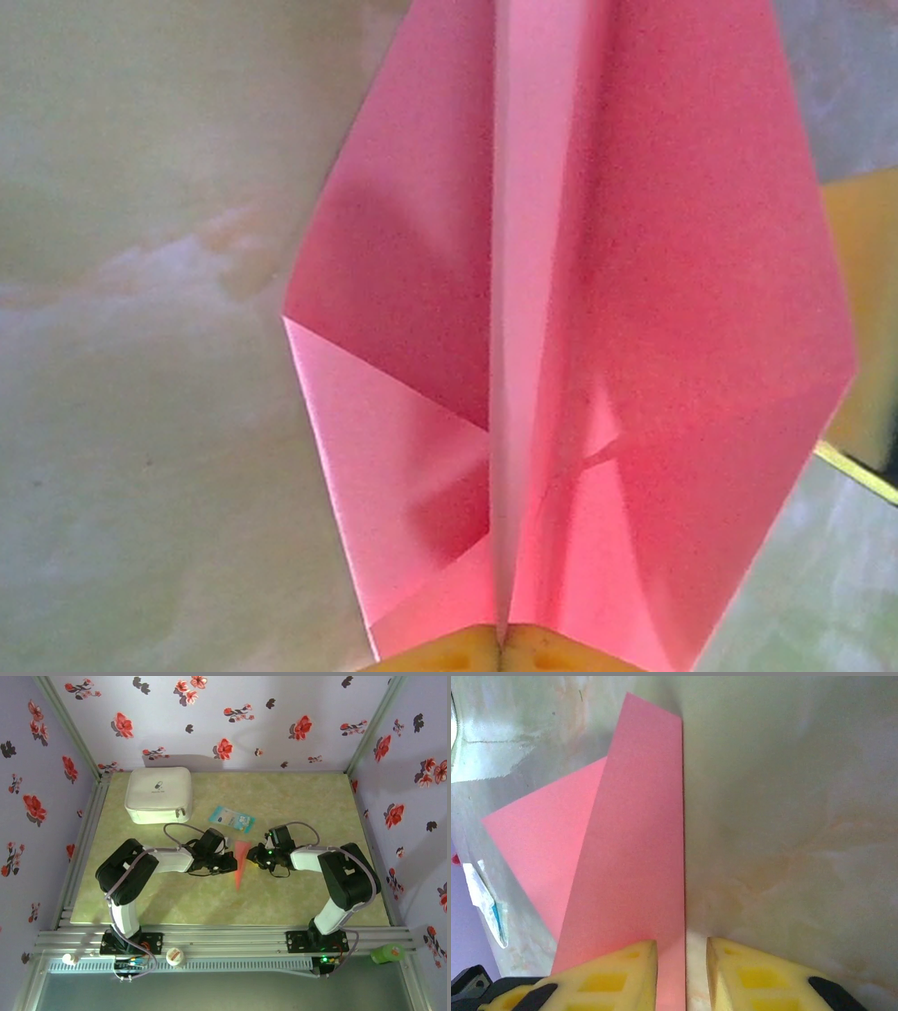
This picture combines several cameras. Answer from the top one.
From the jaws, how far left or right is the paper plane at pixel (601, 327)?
1.5 cm to the right
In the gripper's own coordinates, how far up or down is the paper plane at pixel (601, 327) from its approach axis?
3.0 cm up
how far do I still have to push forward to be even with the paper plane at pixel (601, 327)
3.0 cm
